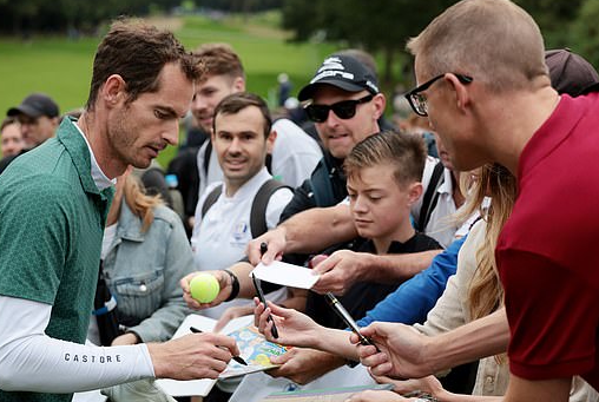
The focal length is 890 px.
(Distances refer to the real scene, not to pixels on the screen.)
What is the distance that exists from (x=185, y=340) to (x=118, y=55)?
45.4 inches

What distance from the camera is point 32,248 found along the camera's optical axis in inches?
121

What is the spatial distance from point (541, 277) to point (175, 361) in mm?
1552

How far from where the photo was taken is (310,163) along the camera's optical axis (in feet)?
23.4

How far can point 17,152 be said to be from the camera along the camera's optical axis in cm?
912

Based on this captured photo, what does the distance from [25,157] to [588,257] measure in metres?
2.09

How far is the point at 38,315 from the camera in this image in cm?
310

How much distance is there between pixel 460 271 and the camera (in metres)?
3.56

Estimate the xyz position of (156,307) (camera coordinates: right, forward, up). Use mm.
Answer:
(-870, 5432, -645)

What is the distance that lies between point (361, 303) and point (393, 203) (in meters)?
0.57

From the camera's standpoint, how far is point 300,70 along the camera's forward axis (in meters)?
71.7

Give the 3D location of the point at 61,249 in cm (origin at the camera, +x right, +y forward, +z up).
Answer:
(-84, 318, -17)

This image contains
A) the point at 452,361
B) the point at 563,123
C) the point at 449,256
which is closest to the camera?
the point at 563,123

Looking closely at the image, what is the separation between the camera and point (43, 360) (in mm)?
3086

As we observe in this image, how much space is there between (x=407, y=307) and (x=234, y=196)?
6.88ft

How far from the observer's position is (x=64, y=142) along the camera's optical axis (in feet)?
11.4

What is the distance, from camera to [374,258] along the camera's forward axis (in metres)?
4.49

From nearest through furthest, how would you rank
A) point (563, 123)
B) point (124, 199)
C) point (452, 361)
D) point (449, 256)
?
point (563, 123) → point (452, 361) → point (449, 256) → point (124, 199)

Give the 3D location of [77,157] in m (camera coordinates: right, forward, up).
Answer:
(-0.84, 3.41, 0.17)

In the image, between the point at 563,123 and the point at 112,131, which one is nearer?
the point at 563,123

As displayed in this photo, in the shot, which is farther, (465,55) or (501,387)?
(501,387)

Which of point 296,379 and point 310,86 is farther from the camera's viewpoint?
point 310,86

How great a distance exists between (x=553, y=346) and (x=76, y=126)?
208 centimetres
